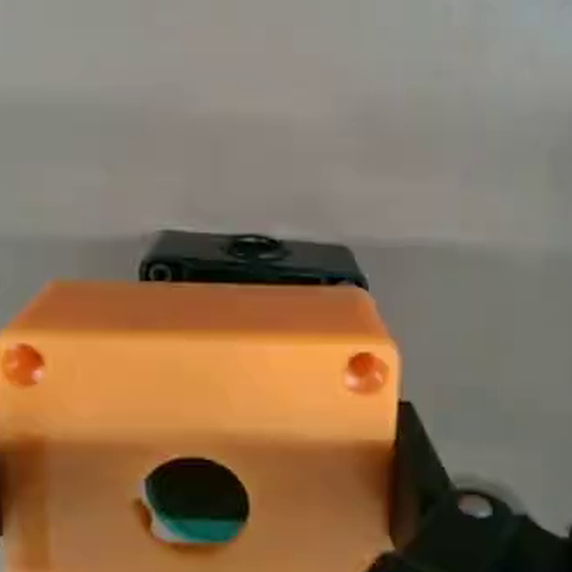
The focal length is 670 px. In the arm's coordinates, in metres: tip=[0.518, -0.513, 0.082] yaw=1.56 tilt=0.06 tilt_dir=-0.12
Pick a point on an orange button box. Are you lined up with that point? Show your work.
Orange button box: pixel (197, 441)
Where the gripper would land: (205, 417)
Error right in the picture ≈ 0.001 m
Error up in the picture ≈ 0.011 m, after correcting for the viewing angle (in raw pixels, the point is below the landing spot)
Picture right, in the arm's axes = (cos(yaw), sin(yaw)) = (cos(1.56), sin(1.56)) = (0.011, 1.000)
Picture up, in the arm's axes = (-sin(yaw), cos(yaw)) = (-1.000, 0.011)
Move = error right · picture right + error up · picture up = 0.001 · (0.011, 1.000) + 0.011 · (-1.000, 0.011) = (-0.011, 0.001) m
Target = tip + move = (0.518, -0.513) + (-0.011, 0.001) = (0.507, -0.512) m
Distance to move = √((-0.011)² + 0.001²) = 0.011 m
Lined up (within 0.02 m)? 0.011 < 0.02, so yes
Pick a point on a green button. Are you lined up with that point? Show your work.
Green button: pixel (197, 526)
Where the gripper would land: (205, 417)
Error right in the picture ≈ 0.001 m
Error up in the picture ≈ -0.008 m
Picture right, in the arm's axes = (cos(yaw), sin(yaw)) = (cos(1.56), sin(1.56)) = (0.011, 1.000)
Picture up, in the arm's axes = (-sin(yaw), cos(yaw)) = (-1.000, 0.011)
Move = error right · picture right + error up · picture up = 0.001 · (0.011, 1.000) + (-0.008) · (-1.000, 0.011) = (0.008, 0.001) m
Target = tip + move = (0.518, -0.513) + (0.008, 0.001) = (0.526, -0.512) m
Distance to move = √(0.008² + 0.001²) = 0.008 m
Lined up (within 0.02 m)? 0.008 < 0.02, so yes
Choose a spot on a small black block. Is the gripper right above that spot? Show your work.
Small black block: pixel (254, 261)
Where the gripper would land: (205, 417)
Error right in the picture ≈ 0.012 m
Error up in the picture ≈ 0.021 m
Picture right, in the arm's axes = (cos(yaw), sin(yaw)) = (cos(1.56), sin(1.56)) = (0.011, 1.000)
Picture up, in the arm's axes = (-sin(yaw), cos(yaw)) = (-1.000, 0.011)
Move = error right · picture right + error up · picture up = 0.012 · (0.011, 1.000) + 0.021 · (-1.000, 0.011) = (-0.021, 0.012) m
Target = tip + move = (0.518, -0.513) + (-0.021, 0.012) = (0.497, -0.501) m
Distance to move = √((-0.021)² + 0.012²) = 0.024 m
Lined up (within 0.02 m)? 0.024 ≥ 0.02, so no
